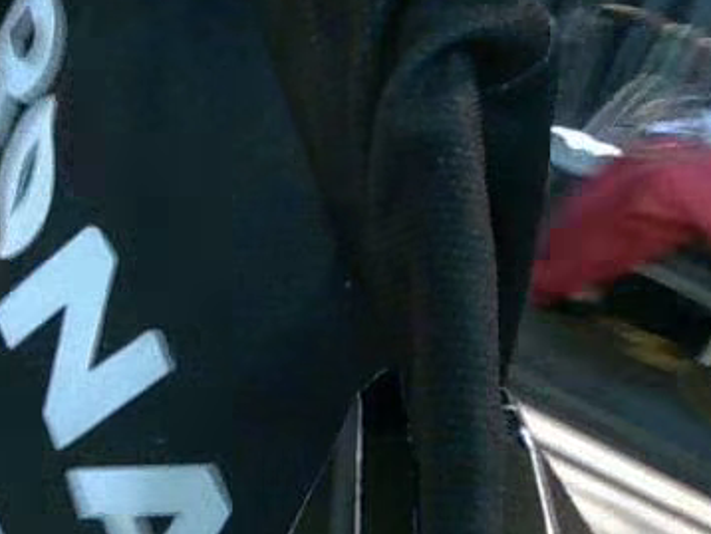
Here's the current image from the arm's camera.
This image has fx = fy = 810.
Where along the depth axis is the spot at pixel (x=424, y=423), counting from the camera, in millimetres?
70
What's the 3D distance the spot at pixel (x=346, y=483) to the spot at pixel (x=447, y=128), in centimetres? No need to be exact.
4
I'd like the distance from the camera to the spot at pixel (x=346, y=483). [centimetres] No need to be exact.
7
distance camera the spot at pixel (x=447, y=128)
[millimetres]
79
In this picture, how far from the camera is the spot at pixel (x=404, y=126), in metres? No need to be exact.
0.08
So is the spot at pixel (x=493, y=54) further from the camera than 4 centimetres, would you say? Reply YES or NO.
YES
